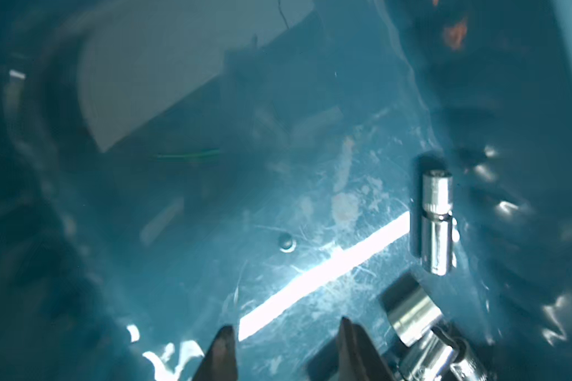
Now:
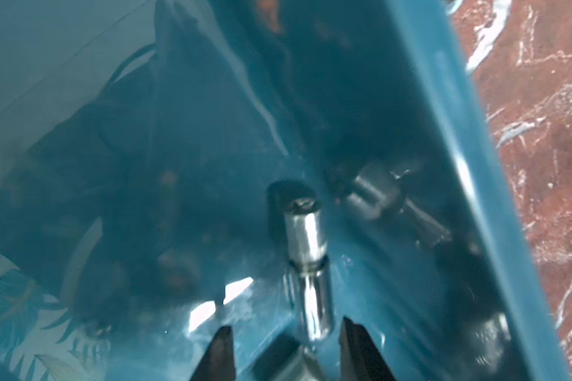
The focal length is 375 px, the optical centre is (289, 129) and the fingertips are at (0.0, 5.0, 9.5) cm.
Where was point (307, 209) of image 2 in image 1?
[440, 176]
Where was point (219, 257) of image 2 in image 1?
[372, 205]
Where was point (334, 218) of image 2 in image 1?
[461, 186]
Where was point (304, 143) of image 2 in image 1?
[448, 131]
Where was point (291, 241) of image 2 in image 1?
[426, 197]
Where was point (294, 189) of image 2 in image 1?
[430, 163]
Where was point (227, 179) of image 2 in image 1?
[385, 149]
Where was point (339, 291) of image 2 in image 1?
[456, 245]
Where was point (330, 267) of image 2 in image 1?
[453, 223]
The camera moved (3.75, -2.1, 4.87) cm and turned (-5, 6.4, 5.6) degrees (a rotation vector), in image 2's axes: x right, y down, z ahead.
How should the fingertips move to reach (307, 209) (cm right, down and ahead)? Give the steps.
In image 1: (440, 176)
Lens distortion: small
Corrected for the turn = (440, 176) rotated by (5, -6.4, -5.6) degrees = (395, 130)
Shift in x = 395 - 307 = 88 px
Pixels from centre = 395 - 289 = 106 px
Depth = (focal length × move right - pixels from centre × move ahead) / shift = (375 × 3.75 - 106 × 4.87) / 88 = (1406.25 - 516.22) / 88 = 890.03 / 88 = 10.1 cm
Right of the camera = (x - centre x) × depth / focal length = (307 - 289) × 10.1 / 375 = 0.5 cm
Down from the camera = (y - centre y) × depth / focal length = (209 - 129) × 10.1 / 375 = 2.2 cm
From the fingertips = (right, down, depth) - fingertips = (0.5, 2.2, 10.1) - (0.0, 5.0, 9.5) = (0.5, -2.8, 0.6) cm
If I closed now, would that point be between the fingertips? no
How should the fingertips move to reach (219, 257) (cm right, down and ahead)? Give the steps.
In image 1: (372, 205)
Lens distortion: small
Corrected for the turn = (372, 205) rotated by (5, -6.4, -5.6) degrees = (333, 164)
Shift in x = 333 - 219 = 114 px
Pixels from centre = 333 - 289 = 44 px
Depth = (focal length × move right - pixels from centre × move ahead) / shift = (375 × 3.75 - 44 × 4.87) / 114 = (1406.25 - 214.28) / 114 = 1191.97 / 114 = 10.5 cm
Right of the camera ≈ -2.0 cm
Down from the camera ≈ 3.4 cm
From the fingertips = (right, down, depth) - fingertips = (-2.0, 3.4, 10.5) - (0.0, 5.0, 9.5) = (-2.0, -1.6, 1.0) cm
If I closed now, would that point be between the fingertips? no
